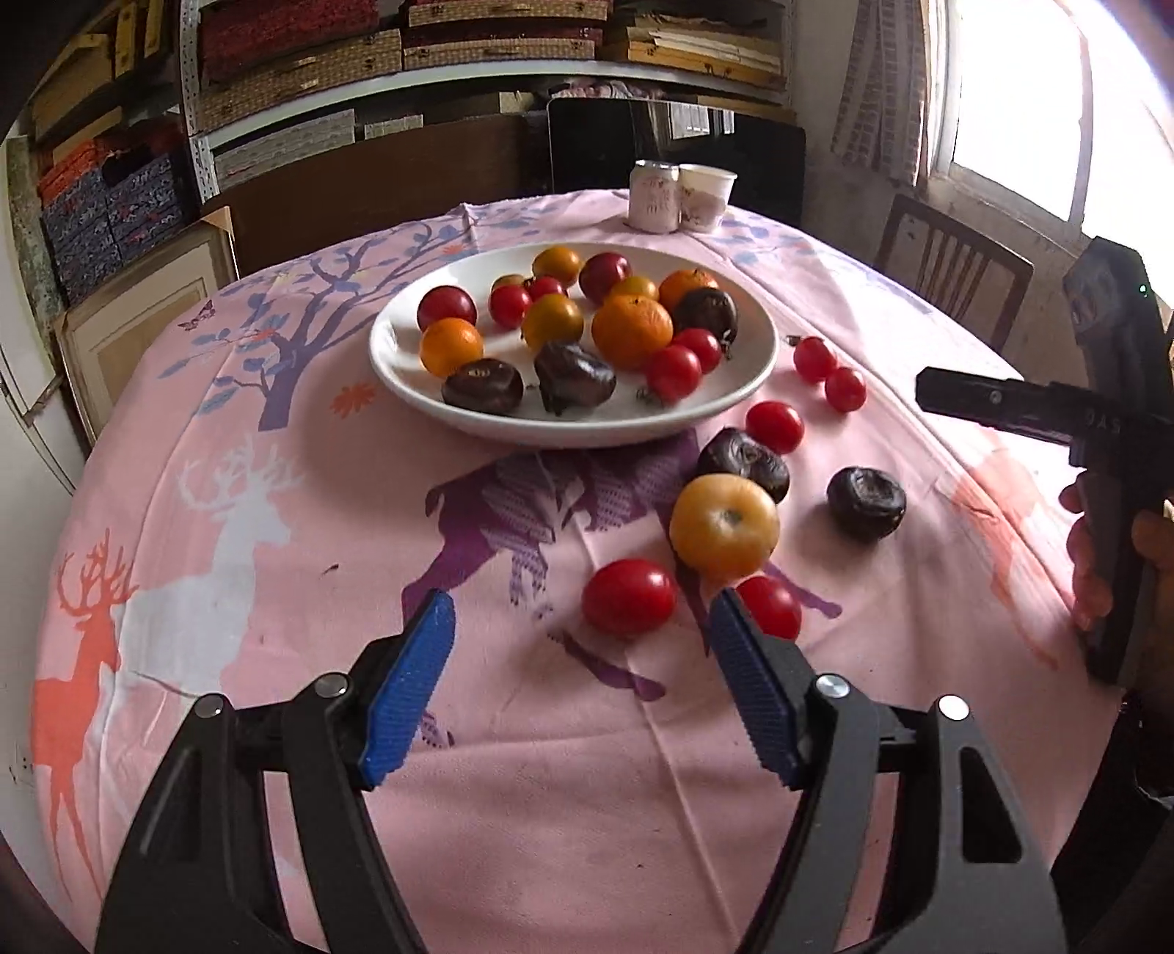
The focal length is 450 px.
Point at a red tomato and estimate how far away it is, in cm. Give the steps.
Position in the image: (629, 596)
Endpoints: (584, 617), (672, 579)
Span in the image = sqrt((672 - 584)**2 + (617 - 579)**2) = 96 px
Physical span ~ 3.3 cm
Distance from the camera = focal length * physical span / span in the image = 450 * 3.3 / 96 = 15.5 cm
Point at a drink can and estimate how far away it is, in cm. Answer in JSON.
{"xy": [654, 196], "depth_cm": 45.8}
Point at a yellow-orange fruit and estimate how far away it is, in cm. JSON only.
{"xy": [723, 525], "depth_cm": 16.1}
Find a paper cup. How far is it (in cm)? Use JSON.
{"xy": [706, 197], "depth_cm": 46.2}
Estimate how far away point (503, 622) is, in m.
0.164
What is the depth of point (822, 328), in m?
0.330
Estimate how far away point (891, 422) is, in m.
0.247
